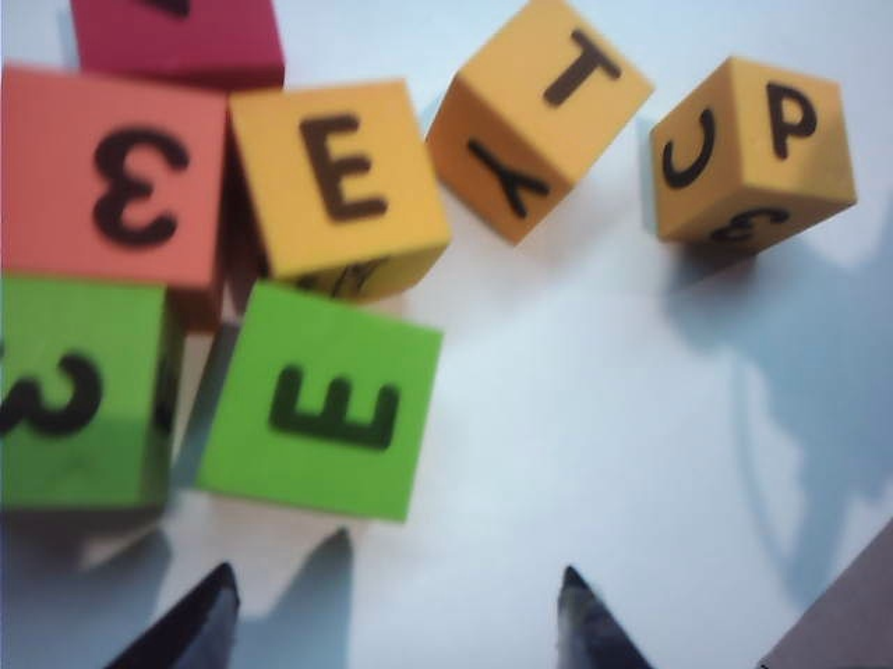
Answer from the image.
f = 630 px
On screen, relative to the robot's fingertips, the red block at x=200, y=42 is higher.
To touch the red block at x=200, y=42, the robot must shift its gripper 6cm to the left, 7cm up and 12cm forward.
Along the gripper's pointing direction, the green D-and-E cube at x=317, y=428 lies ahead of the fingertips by 6cm.
